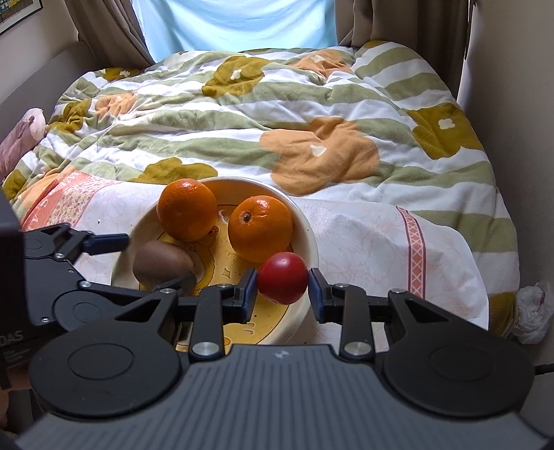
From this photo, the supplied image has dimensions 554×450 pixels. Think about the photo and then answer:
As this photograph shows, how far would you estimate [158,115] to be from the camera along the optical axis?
76.1cm

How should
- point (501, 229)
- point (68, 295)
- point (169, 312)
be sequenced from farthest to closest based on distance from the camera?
1. point (501, 229)
2. point (68, 295)
3. point (169, 312)

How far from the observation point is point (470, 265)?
197mm

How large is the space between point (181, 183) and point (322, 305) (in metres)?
0.19

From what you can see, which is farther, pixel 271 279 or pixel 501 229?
pixel 501 229

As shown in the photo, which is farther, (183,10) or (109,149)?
(183,10)

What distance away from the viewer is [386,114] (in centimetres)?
59.1

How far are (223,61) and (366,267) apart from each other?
3.207 feet

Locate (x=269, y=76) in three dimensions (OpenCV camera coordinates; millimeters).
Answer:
(-33, -427, 728)

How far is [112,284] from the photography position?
208mm

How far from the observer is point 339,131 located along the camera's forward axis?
1.994 ft

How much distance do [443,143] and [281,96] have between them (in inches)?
18.05

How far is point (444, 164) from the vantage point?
1.638ft

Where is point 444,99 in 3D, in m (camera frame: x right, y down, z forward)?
(0.507, -0.349, 0.623)

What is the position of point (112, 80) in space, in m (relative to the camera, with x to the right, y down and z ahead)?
(-0.939, -0.743, 1.082)

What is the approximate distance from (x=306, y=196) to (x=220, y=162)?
0.761 ft

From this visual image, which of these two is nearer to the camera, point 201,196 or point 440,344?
point 440,344

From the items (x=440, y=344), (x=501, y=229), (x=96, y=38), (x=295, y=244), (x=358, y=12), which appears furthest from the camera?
(x=96, y=38)

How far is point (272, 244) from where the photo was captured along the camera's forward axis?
0.21 m

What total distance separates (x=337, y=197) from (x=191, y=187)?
344 mm

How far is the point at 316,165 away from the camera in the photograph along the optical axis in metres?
0.55

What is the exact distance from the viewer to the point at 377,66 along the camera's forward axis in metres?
0.78

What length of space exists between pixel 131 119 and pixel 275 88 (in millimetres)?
540
